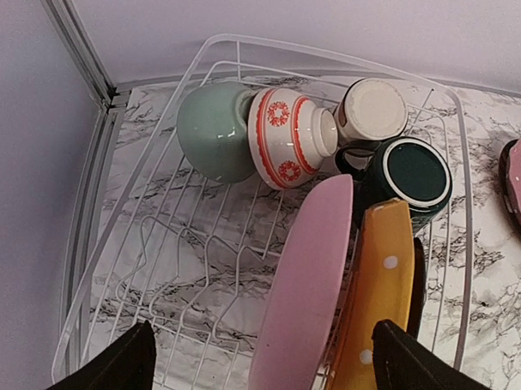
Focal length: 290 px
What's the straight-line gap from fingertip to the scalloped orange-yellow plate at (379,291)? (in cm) 5.9 cm, roughly.
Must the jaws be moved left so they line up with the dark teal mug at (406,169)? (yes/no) No.
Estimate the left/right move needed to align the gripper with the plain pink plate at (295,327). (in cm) My estimate is 1.3 cm to the right.
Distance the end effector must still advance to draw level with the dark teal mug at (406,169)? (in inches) That'd be 6.2 in.
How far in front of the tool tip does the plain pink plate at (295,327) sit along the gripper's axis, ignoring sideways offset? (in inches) Roughly 0.4 in ahead of the tips.
